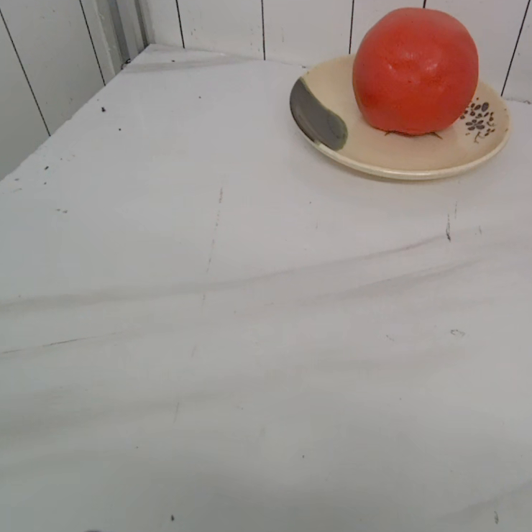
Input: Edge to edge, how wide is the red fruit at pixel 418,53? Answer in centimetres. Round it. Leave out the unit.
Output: 8
